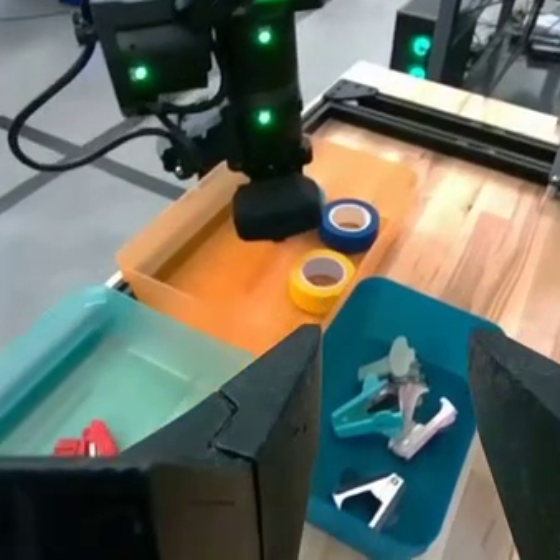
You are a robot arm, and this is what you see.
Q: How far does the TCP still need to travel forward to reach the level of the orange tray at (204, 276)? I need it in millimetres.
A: About 386 mm, forward only.
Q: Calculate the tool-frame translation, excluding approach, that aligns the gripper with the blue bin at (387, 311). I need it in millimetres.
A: Go 21 mm right and 135 mm down.
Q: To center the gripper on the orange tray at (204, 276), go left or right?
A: Left.
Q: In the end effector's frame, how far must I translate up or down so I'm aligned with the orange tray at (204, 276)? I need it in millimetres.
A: The gripper should go 129 mm down.
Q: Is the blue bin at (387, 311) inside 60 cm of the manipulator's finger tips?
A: Yes
